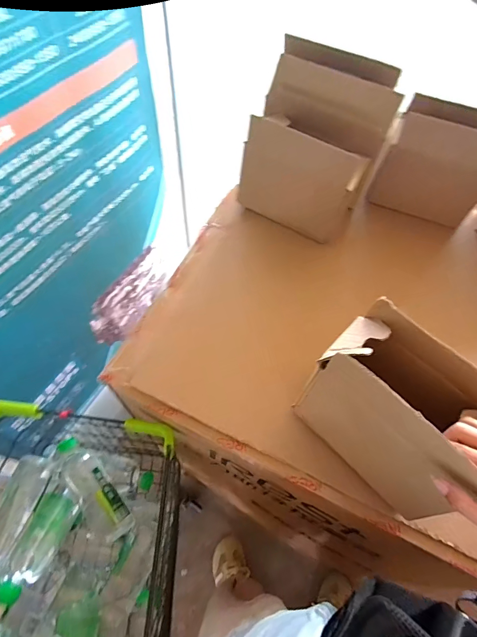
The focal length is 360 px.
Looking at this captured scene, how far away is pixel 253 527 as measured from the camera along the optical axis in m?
1.109

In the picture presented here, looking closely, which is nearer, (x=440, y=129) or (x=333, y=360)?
(x=333, y=360)

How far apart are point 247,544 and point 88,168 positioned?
110.9 centimetres

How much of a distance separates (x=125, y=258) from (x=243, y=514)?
0.872m

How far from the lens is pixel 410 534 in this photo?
1.501 ft

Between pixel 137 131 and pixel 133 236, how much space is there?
12.14 inches

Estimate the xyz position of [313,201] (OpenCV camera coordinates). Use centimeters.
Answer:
(13.4, -20.8, 63.3)

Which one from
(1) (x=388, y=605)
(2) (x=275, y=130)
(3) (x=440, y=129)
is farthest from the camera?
(3) (x=440, y=129)

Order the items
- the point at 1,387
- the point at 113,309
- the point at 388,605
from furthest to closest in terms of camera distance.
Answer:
the point at 113,309
the point at 1,387
the point at 388,605

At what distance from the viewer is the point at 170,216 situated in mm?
1085

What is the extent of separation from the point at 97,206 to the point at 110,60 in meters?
0.274

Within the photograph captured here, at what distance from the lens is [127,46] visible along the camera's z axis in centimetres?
66.3

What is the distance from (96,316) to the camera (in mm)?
979

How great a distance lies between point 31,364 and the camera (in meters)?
0.878

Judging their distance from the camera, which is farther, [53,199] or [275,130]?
[53,199]

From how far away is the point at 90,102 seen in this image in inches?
25.50

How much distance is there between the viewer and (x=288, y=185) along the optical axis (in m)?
0.633

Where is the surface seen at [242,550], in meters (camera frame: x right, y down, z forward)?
(0.011, 0.686, 1.051)

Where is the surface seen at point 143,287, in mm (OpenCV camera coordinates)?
(-298, -97, 1116)

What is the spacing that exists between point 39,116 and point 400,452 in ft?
2.370

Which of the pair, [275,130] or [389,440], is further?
[275,130]

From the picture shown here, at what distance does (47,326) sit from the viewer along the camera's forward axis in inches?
35.41

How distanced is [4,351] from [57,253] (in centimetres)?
26.3
